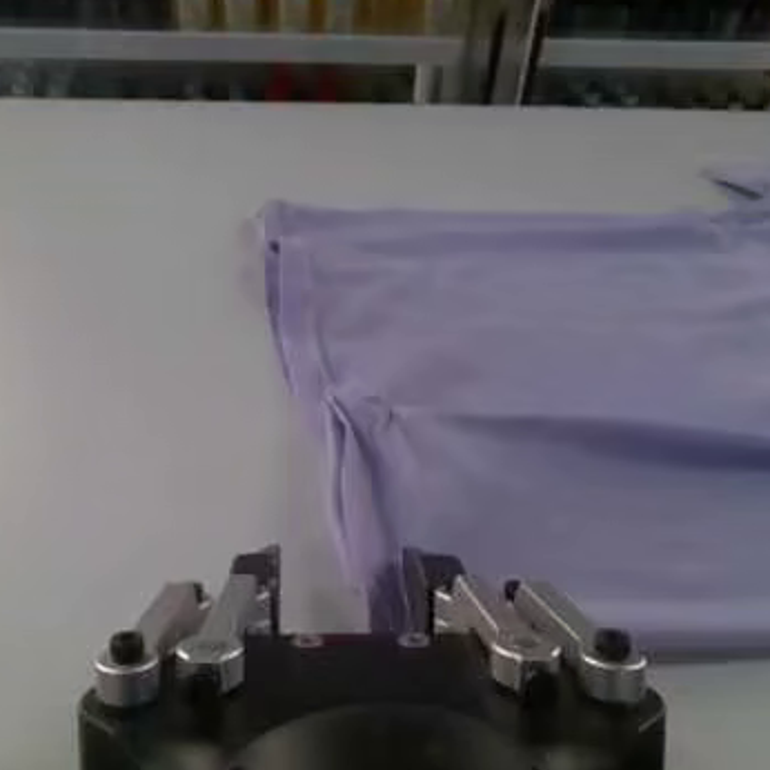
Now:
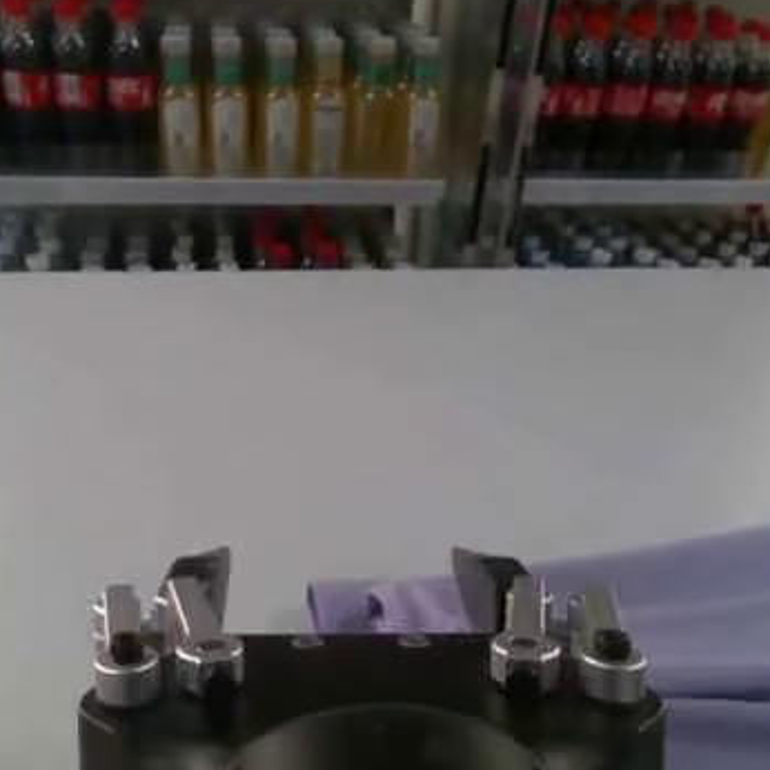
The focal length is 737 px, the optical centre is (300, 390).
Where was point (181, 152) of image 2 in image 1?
[191, 3]
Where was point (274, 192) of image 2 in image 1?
[288, 49]
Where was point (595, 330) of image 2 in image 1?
[584, 163]
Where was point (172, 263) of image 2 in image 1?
hidden
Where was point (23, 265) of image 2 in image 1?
hidden
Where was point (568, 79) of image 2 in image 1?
out of view
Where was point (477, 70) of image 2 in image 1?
out of view
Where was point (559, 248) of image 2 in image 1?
hidden
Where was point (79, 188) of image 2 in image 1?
[87, 41]
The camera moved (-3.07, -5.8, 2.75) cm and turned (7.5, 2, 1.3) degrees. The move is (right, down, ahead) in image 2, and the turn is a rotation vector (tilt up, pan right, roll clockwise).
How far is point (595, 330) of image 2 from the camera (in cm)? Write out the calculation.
Match in image 1: (584, 163)
Lens distortion: small
With the camera's turn undone = (584, 163) rotated by (-7.5, -2, -1.3) degrees = (543, 261)
Shift in y = 261 - 330 = -69 px
Pixels from centre = 261 - 390 = -129 px
Depth = (focal length · move down - pixels from centre · move ahead) / shift = (737 · (-5.8) - (-129) · 2.75) / (-69) = (-4274.6 - (-354.75)) / (-69) = -3919.85 / (-69) = 56.8 cm
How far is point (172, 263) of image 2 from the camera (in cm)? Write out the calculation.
Match in image 1: hidden, so can't triangulate
Depth by eye ≈ 122.3 cm
